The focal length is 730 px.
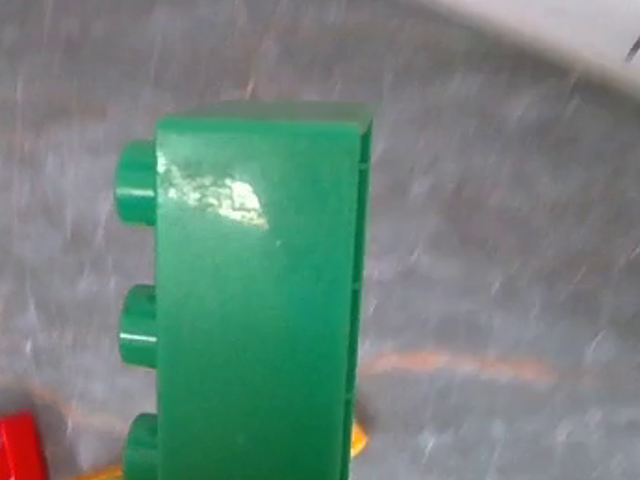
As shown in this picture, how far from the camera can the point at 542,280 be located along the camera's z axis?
0.776 ft

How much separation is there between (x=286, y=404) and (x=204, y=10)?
0.22 metres

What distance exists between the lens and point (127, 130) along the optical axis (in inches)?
10.05

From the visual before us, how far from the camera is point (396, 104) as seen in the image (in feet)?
0.81

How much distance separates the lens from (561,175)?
0.24 metres

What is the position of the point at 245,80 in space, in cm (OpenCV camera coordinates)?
(-2.6, -5.6, 25.3)

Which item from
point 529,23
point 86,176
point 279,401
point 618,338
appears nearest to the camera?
point 279,401

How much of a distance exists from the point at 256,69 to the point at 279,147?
0.20 m

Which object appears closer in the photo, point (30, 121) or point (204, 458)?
point (204, 458)

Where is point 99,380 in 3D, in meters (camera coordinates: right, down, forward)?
(-0.077, 0.049, 0.246)

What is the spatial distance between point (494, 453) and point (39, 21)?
0.22m

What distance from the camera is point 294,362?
0.07 meters

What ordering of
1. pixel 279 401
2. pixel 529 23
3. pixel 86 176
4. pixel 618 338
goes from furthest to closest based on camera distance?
pixel 86 176 > pixel 618 338 > pixel 529 23 > pixel 279 401

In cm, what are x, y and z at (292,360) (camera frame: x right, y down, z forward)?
(-0.3, 1.1, 6.8)

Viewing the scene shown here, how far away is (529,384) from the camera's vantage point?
0.765ft

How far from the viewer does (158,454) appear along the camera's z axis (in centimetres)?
7.1

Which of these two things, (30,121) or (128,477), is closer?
(128,477)

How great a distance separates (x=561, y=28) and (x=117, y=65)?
0.488 feet

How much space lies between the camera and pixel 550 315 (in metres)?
0.23

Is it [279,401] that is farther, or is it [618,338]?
[618,338]

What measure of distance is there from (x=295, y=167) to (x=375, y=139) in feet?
0.61

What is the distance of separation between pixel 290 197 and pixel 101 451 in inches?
8.18

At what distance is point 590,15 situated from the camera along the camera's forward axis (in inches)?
8.05
